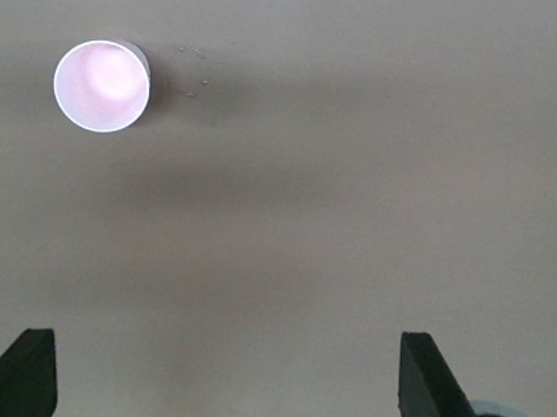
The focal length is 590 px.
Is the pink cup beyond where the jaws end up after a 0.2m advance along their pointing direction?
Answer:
Yes
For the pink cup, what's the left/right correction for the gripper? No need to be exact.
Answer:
Left 0.15m
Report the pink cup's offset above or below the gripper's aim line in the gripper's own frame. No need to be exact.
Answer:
Up 0.07m
